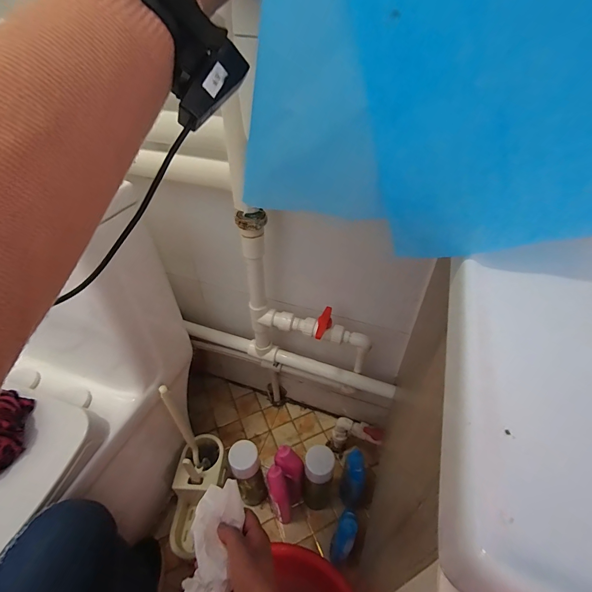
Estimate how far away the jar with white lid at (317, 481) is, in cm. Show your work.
Edge pixels: (319, 444), (318, 510)
Actual span ≈ 15.4 cm
Apparent span = √((319 - 318)² + (510 - 444)²) = 66 px
Focal length ≈ 340 px
Depth = focal length × actual span / apparent span = 340 × 15.4 / 66 = 79.3 cm
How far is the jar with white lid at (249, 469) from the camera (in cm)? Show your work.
Edge pixels: (239, 440), (254, 506)
Actual span ≈ 15.9 cm
Apparent span = √((254 - 239)² + (506 - 440)²) = 68 px
Depth = focal length × actual span / apparent span = 340 × 15.9 / 68 = 79.5 cm
